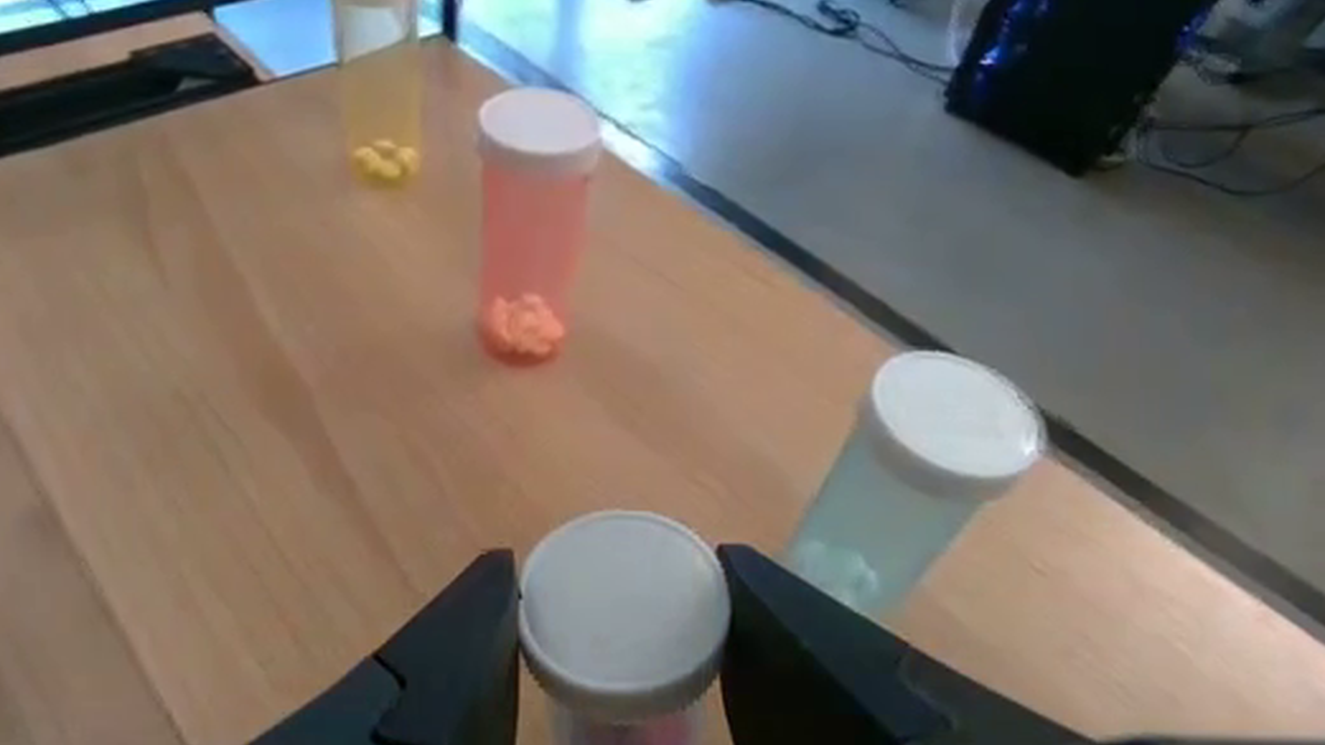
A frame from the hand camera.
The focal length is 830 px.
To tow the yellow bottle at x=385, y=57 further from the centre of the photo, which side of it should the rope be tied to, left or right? Left.
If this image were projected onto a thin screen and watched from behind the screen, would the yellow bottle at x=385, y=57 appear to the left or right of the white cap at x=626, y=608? Right.
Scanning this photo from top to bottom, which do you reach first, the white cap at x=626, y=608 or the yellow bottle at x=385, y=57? The yellow bottle.
